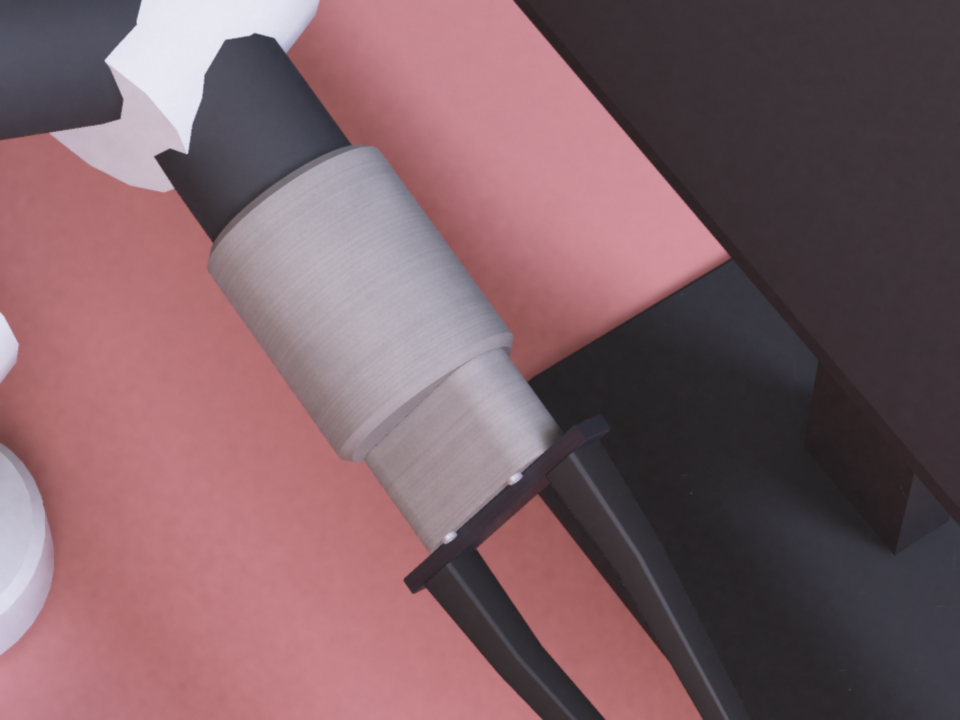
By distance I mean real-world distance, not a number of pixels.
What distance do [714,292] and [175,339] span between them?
0.207 metres

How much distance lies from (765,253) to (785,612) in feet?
0.464

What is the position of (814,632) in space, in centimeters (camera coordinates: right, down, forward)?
(12.1, 9.8, 117.2)

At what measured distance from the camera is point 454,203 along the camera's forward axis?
1276 mm

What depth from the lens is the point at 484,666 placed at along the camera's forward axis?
1.177 m

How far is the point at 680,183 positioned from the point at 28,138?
11.33 inches

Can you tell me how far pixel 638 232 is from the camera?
1269 millimetres

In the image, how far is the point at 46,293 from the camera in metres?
1.257

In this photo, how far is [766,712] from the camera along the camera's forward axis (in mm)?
1157

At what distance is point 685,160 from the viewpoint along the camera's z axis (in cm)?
113.7

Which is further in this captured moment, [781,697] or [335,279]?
[781,697]

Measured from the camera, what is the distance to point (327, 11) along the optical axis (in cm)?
132.2

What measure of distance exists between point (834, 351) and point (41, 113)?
0.295 m

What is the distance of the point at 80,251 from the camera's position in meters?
1.266

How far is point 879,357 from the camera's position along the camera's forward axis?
1.079 metres

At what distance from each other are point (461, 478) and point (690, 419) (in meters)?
0.246

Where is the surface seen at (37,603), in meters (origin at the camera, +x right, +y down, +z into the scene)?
(-0.161, 0.088, 1.179)

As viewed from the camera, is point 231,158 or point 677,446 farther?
point 677,446

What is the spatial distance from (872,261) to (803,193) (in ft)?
0.119

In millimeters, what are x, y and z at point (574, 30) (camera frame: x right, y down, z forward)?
(34, -118, 1165)
